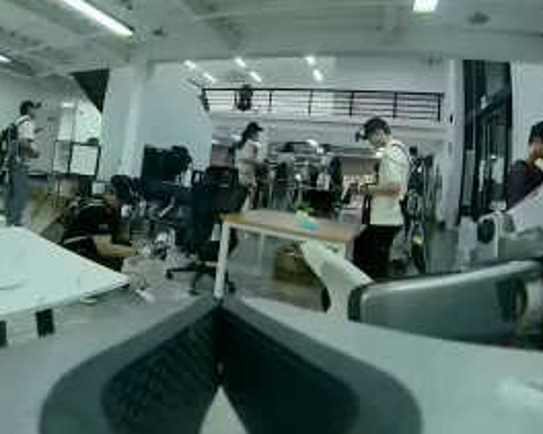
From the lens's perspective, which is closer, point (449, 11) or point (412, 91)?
point (449, 11)

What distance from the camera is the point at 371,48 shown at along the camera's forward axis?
10.304 ft

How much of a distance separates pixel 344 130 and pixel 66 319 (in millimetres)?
5495

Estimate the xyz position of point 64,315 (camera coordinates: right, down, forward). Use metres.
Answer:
(-1.346, 0.736, 1.833)

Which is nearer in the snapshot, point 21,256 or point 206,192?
point 21,256

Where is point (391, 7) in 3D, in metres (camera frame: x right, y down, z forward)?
(1.210, -1.876, 2.433)

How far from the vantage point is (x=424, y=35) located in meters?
2.983

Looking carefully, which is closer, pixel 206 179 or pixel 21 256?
pixel 21 256

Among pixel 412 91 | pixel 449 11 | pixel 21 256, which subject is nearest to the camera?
pixel 21 256

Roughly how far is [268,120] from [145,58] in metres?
2.753

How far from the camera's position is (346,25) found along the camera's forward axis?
3.093 metres

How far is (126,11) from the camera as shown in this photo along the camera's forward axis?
9.470ft

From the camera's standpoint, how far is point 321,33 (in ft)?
10.604

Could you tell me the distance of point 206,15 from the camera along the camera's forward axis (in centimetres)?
259.4

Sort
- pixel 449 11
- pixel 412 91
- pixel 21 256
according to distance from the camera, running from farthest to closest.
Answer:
pixel 412 91, pixel 449 11, pixel 21 256

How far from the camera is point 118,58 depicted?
393.0cm

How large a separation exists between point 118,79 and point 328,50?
10.303 ft

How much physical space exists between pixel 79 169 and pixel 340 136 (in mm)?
4672

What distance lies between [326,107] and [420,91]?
213.1 centimetres

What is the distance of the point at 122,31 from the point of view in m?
2.773

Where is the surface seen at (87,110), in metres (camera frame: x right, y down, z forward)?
(-3.077, -1.704, 4.375)

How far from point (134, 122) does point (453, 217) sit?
22.153 feet

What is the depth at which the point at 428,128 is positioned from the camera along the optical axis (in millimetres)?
6195
